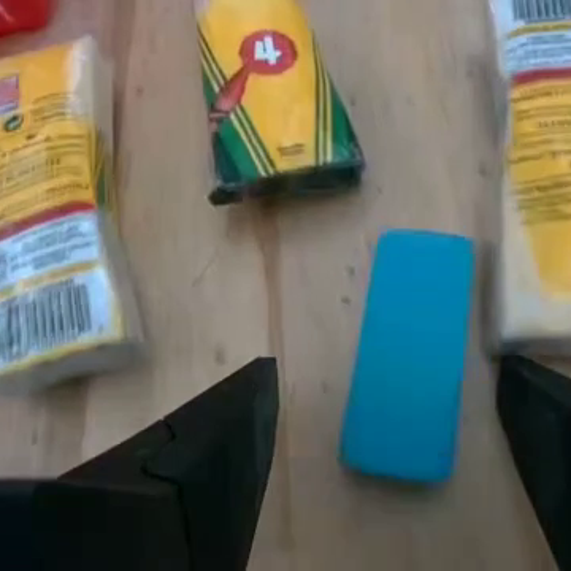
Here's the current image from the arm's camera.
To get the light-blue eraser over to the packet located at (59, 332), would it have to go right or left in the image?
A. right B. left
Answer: B
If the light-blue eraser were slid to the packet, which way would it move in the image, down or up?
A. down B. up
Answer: B
